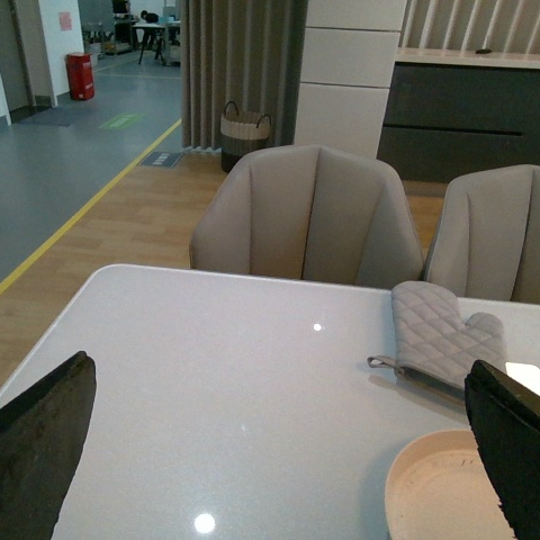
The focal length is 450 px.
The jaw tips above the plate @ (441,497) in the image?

yes

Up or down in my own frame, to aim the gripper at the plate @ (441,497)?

down

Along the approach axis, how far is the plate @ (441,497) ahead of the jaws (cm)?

19.0

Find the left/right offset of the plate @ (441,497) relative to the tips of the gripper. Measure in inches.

right by 7.5

